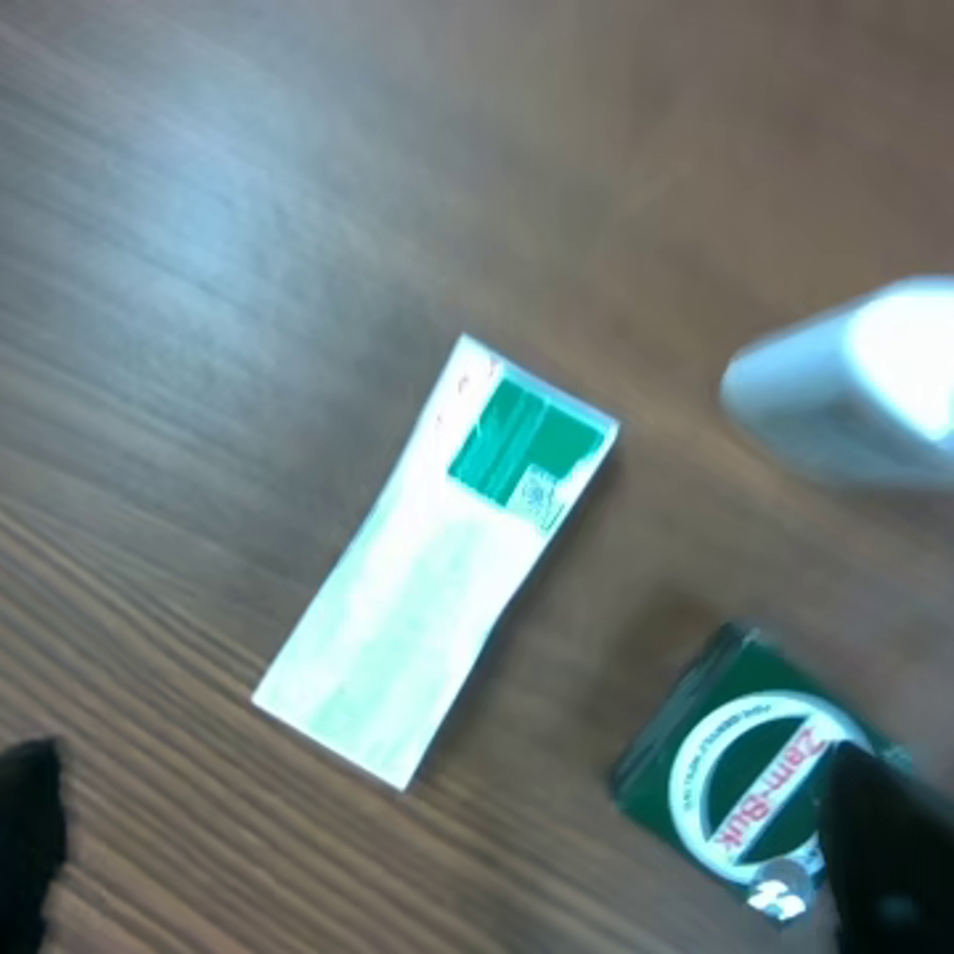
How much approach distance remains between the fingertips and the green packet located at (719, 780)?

0.111 meters

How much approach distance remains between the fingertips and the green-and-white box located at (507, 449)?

0.149 meters

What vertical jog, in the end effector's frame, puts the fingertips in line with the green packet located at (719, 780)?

0.112 meters down

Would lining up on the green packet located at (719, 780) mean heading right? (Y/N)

Y

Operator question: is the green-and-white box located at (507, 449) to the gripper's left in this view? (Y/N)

N

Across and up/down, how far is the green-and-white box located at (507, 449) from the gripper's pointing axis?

0.016 meters right, 0.026 meters down

